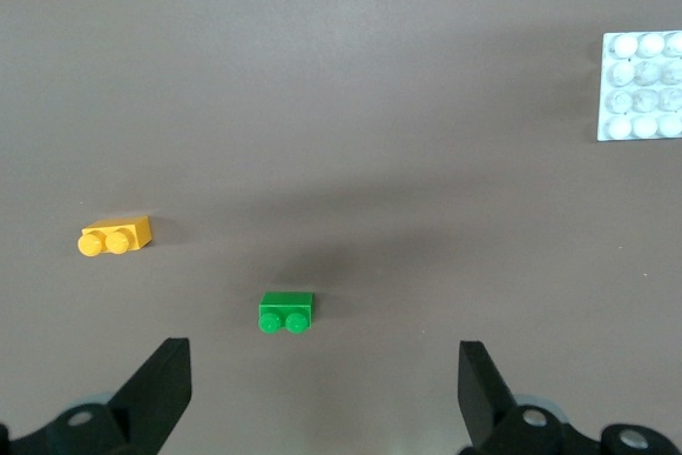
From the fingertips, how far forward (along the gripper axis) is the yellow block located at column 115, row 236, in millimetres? 343 mm
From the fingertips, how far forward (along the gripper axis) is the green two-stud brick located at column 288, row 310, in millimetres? 372 mm
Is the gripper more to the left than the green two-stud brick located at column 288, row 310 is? no
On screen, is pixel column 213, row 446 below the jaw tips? yes
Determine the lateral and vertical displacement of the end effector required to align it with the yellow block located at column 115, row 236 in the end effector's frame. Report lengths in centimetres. 26.1 cm to the left, 3.4 cm down
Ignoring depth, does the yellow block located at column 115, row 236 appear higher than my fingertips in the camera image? yes
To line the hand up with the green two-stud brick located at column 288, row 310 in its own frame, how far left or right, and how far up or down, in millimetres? 72 mm to the left, 130 mm down
